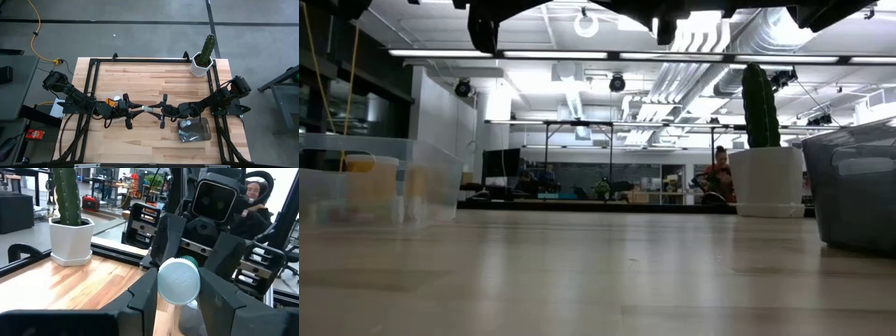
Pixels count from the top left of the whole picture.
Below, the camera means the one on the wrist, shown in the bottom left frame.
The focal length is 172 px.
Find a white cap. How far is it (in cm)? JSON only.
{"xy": [178, 280], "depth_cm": 9.6}
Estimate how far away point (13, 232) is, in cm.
281.5
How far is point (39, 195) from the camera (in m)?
3.975
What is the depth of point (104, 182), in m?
5.150
